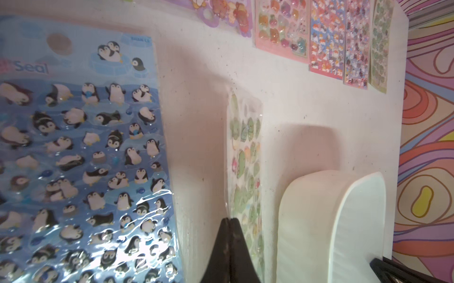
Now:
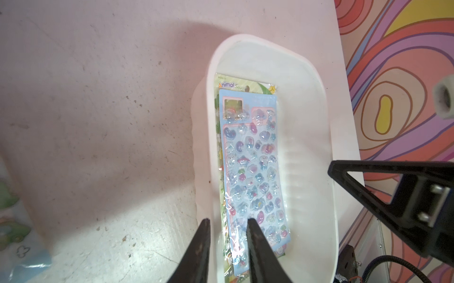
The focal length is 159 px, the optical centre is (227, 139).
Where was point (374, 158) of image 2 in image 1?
[404, 233]
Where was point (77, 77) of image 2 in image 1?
[291, 164]
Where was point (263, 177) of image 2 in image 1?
hidden
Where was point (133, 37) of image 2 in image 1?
[312, 139]
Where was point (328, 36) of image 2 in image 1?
[394, 129]
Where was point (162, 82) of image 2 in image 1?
[317, 166]
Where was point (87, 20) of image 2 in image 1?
[301, 131]
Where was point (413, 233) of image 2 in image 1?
moved
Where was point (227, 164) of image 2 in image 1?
hidden
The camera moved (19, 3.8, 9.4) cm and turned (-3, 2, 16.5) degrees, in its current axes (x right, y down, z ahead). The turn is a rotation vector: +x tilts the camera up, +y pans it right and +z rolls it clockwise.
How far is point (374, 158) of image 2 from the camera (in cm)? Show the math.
Same point in image 1: (404, 233)
Lens distortion: small, but non-square pixels can throw off triangulation
Estimated depth ~ 44.4 cm
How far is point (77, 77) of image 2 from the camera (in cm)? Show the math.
Same point in image 1: (291, 164)
Lens distortion: small
With the camera's turn undone = (291, 164) rotated by (3, -2, -16.5) degrees = (288, 137)
Shift in x = 288 - 77 = 211 px
Pixels from centre = 288 - 227 = 61 px
Depth = (focal length * move right - pixels from centre * move ahead) / shift = (159 * 19 - 61 * 9.4) / 211 = (3021 - 573.4) / 211 = 2447.6 / 211 = 11.6 cm
